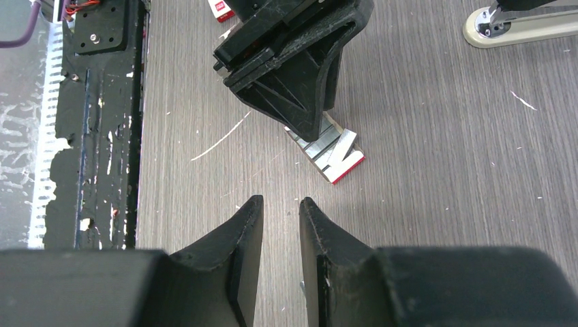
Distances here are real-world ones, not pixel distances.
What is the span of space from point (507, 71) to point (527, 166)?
3.36 inches

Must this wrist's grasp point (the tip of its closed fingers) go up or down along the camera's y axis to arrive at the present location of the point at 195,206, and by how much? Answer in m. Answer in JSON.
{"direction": "down", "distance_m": 0.022}

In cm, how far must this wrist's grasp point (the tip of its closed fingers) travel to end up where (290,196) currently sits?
13.2

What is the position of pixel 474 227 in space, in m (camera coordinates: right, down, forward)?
(0.158, 0.050, 0.244)

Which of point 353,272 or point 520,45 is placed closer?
point 353,272

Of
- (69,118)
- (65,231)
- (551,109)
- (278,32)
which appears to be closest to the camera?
(278,32)

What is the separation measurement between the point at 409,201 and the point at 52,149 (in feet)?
1.301

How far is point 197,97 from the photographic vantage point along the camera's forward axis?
319mm

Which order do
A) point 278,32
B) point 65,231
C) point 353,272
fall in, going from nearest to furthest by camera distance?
1. point 353,272
2. point 278,32
3. point 65,231

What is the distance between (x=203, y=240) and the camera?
89 mm

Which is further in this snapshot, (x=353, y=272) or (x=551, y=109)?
(x=551, y=109)

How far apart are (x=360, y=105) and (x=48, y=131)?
363 millimetres

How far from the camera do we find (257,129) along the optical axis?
0.978 ft

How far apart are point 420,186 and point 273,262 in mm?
149

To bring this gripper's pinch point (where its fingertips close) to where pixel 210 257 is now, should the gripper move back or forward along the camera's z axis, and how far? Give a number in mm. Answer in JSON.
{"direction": "back", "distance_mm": 76}

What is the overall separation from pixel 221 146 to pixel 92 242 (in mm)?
178

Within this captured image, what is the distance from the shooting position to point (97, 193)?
32.5 centimetres

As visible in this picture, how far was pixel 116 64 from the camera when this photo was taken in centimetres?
34.7

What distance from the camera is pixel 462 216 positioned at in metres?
0.247

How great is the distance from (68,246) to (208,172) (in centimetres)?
18.1

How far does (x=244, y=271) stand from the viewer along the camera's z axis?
0.268 ft

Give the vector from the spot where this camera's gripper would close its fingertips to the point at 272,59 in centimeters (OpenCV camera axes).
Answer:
(-0.4, -7.9, 1.9)

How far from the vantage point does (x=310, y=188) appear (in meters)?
0.278

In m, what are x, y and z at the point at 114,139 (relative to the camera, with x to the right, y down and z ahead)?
(-0.193, -0.032, 0.332)

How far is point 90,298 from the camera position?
1.21 inches

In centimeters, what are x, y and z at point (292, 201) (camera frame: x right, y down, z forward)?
(0.7, 3.3, 27.9)

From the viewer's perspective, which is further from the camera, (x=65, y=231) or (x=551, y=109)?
(x=65, y=231)
